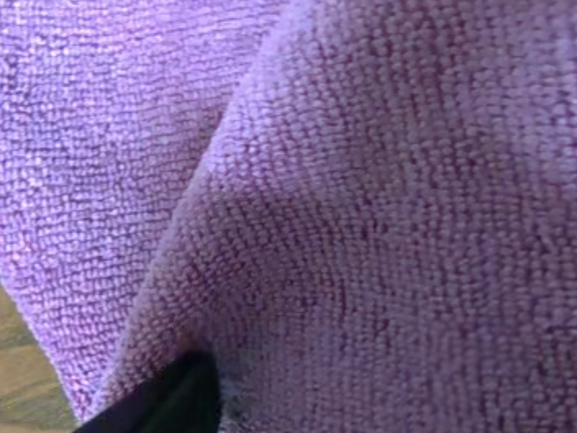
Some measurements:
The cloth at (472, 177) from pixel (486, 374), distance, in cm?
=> Around 3.0 centimeters.
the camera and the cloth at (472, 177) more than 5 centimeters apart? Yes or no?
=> Yes.
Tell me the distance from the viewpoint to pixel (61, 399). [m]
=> 0.119 meters from the camera.
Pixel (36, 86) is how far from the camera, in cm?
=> Its depth is about 10.4 centimeters.
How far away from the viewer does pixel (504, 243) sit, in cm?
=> Approximately 7.6 centimeters.
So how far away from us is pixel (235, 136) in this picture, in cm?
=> Around 8.6 centimeters.
